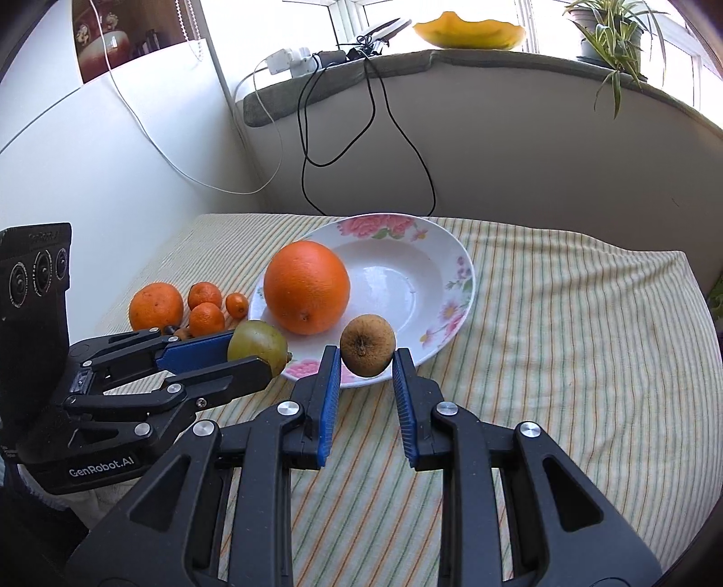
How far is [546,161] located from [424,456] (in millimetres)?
459

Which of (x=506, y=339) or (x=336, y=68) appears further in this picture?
(x=336, y=68)

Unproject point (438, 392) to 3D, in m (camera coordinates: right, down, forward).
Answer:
(0.026, 0.037, 0.088)

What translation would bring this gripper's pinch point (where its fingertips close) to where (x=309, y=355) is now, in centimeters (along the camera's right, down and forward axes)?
(-3.8, 1.2, 5.8)

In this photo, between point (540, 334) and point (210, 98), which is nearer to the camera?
point (540, 334)

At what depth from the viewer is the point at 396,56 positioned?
0.32 metres

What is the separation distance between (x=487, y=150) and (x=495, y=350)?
348mm

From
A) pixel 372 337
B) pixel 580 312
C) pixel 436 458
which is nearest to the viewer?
pixel 436 458

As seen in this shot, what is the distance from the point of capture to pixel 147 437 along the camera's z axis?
0.06m

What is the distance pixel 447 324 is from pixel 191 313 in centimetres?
22.3

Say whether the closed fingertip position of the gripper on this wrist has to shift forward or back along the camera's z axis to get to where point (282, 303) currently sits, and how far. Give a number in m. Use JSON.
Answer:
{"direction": "forward", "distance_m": 0.051}

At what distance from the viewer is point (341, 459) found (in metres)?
0.14

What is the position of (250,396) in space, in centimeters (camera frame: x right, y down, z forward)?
(-8.7, 8.6, 19.0)

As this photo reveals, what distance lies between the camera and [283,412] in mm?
75

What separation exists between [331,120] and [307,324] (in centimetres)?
41.8

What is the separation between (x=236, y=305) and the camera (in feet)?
0.81

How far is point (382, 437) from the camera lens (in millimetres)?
152

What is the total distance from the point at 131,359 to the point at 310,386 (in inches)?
4.64

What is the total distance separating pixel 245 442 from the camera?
0.213ft

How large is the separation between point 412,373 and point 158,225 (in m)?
0.55

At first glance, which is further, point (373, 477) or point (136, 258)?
point (136, 258)

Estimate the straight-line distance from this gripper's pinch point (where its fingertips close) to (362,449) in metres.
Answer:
0.07

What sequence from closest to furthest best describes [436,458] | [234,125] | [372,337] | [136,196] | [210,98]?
[436,458], [372,337], [136,196], [210,98], [234,125]

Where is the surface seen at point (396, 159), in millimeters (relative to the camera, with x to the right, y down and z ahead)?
(60, -225, 460)

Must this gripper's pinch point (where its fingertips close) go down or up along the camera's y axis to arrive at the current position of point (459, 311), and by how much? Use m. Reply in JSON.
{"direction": "up", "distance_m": 0.019}

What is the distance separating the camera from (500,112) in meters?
0.32

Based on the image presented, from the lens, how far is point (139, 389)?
21.0 centimetres
